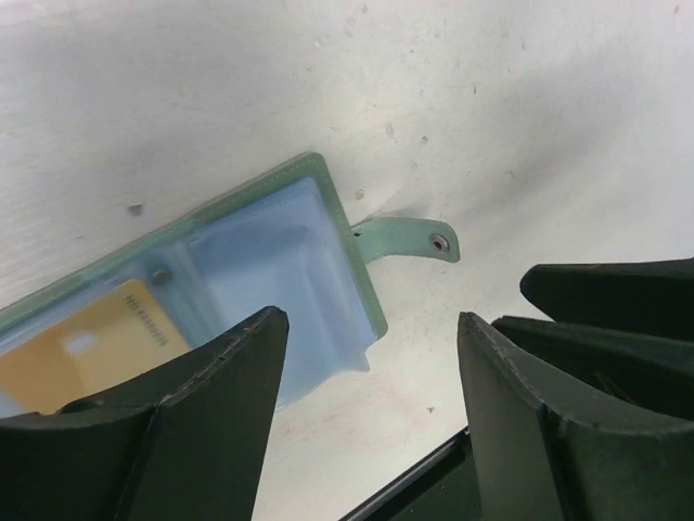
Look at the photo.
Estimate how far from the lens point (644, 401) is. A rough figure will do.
Approximately 12 cm.

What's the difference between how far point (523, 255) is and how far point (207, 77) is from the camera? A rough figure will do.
Approximately 12 cm.

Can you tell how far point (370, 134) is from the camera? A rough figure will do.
Approximately 21 cm.

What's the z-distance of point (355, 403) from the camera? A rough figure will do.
Approximately 26 cm.

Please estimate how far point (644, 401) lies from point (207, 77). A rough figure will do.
Approximately 18 cm.

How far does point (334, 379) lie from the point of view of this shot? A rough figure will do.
Approximately 25 cm.

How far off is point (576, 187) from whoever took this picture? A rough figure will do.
Approximately 30 cm.

